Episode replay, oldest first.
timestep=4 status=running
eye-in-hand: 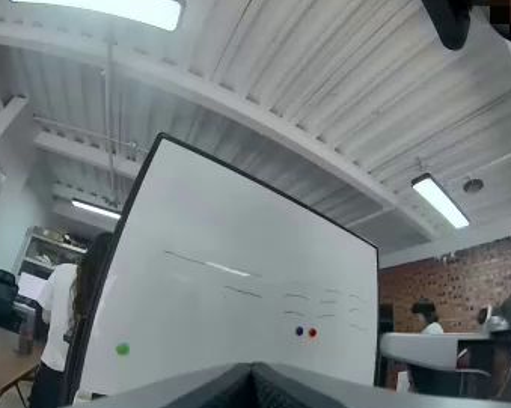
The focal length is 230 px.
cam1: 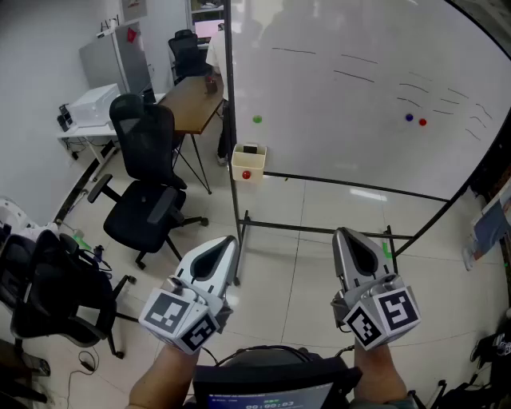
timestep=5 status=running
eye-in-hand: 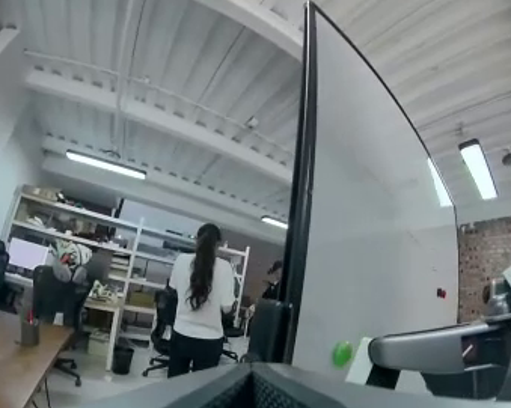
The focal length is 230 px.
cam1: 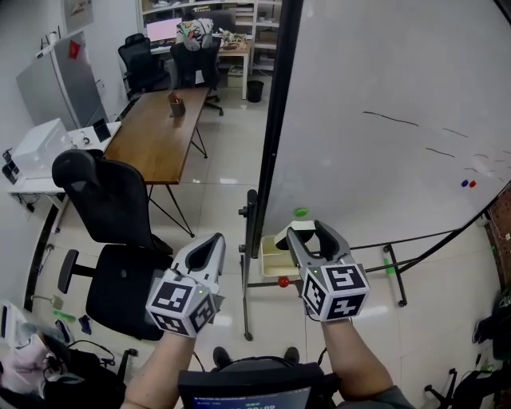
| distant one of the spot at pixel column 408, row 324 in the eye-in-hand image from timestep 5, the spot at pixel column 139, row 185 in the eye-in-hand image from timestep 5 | spot at pixel column 139, row 185 in the eye-in-hand image from timestep 5 |
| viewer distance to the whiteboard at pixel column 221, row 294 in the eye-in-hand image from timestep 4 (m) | 0.62 |
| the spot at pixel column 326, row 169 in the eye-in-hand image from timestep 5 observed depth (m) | 0.28 |
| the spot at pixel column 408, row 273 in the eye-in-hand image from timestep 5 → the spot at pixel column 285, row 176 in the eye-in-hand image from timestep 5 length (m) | 2.95 |
